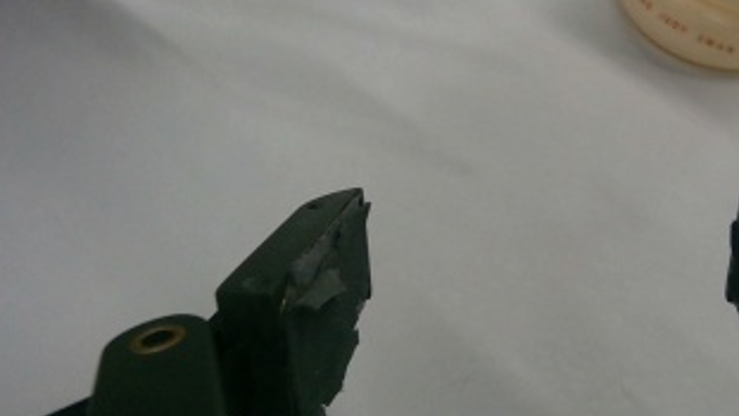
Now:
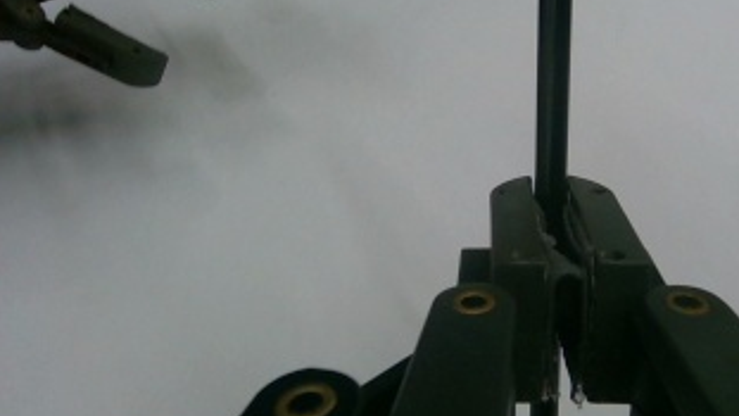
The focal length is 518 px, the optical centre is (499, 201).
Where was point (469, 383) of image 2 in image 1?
on the gripper
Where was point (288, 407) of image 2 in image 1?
on the gripper
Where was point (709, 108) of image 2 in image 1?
out of view
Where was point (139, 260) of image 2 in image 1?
out of view
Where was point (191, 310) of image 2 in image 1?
out of view
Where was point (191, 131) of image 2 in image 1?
out of view
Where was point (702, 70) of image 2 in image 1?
out of view
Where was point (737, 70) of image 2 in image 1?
out of view
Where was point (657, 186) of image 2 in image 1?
out of view
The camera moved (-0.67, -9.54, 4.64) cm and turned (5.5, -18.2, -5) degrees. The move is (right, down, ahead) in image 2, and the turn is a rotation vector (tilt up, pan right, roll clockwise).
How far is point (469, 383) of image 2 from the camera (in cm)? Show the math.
In image 1: it moves with the camera, so can't triangulate
Depth by eye ≈ 5.8 cm
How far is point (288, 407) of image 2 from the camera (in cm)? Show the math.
In image 1: it moves with the camera, so can't triangulate
Depth by eye ≈ 5.8 cm
